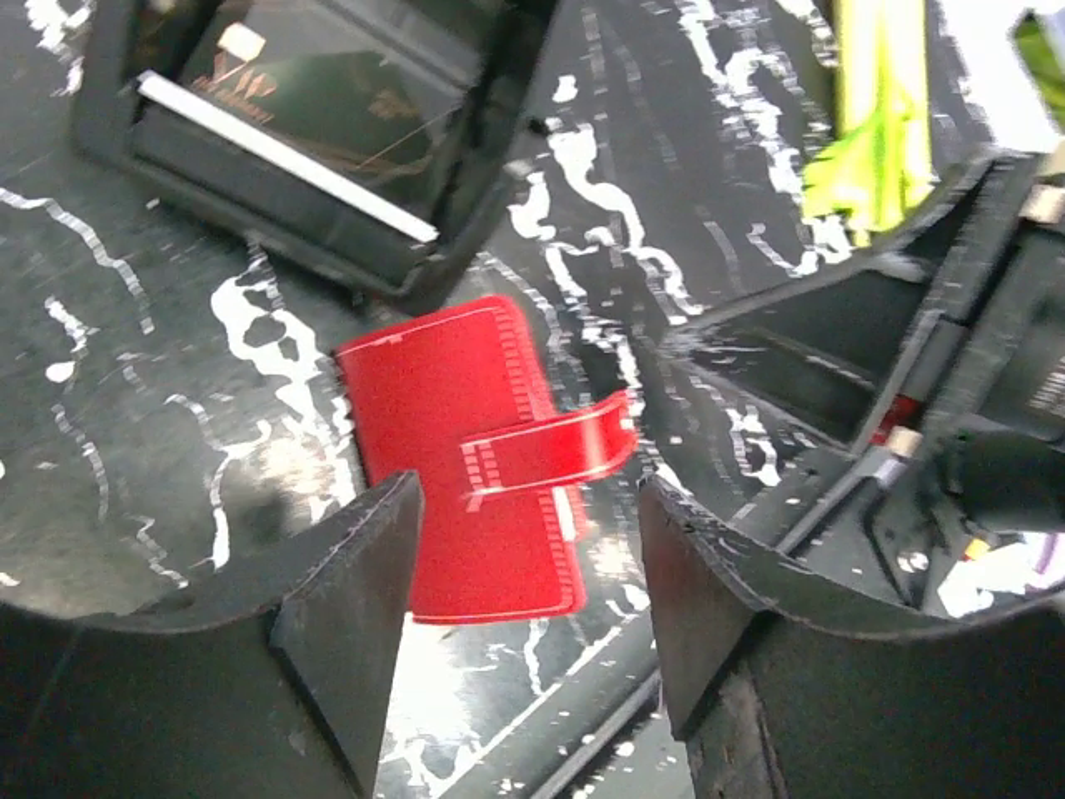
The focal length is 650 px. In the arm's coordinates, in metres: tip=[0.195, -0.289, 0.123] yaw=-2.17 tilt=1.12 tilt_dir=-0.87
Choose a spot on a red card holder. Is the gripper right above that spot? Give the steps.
Red card holder: pixel (453, 406)
Spot straight below the gripper: (385, 502)
Gap right in the image ≈ 0.009 m
Gap up in the image ≈ 0.031 m
Image right, in the arm's axes = (cos(yaw), sin(yaw)) = (cos(-2.17), sin(-2.17)) = (-0.564, -0.826)
Image up, in the arm's axes = (-sin(yaw), cos(yaw)) = (0.826, -0.564)
Move = gap right × image right + gap up × image up = 0.009 × (-0.564, -0.826) + 0.031 × (0.826, -0.564) = (0.021, -0.025) m
New position = tip + move = (0.195, -0.289) + (0.021, -0.025) = (0.216, -0.314) m
Length of the move = √(0.021² + (-0.025)²) = 0.033 m
Lined up (within 0.02 m)? 0.033 ≥ 0.02, so no
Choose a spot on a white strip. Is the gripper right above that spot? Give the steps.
White strip: pixel (175, 99)
Spot straight below the gripper: (385, 502)
Gap right in the image ≈ -0.082 m
Gap up in the image ≈ 0.104 m
Image right, in the arm's axes = (cos(yaw), sin(yaw)) = (cos(-2.17), sin(-2.17)) = (-0.564, -0.826)
Image up, in the arm's axes = (-sin(yaw), cos(yaw)) = (0.826, -0.564)
Move = gap right × image right + gap up × image up = -0.082 × (-0.564, -0.826) + 0.104 × (0.826, -0.564) = (0.132, 0.009) m
New position = tip + move = (0.195, -0.289) + (0.132, 0.009) = (0.327, -0.280) m
Length of the move = √(0.132² + 0.009²) = 0.132 m
Lined up (within 0.02 m)? 0.132 ≥ 0.02, so no
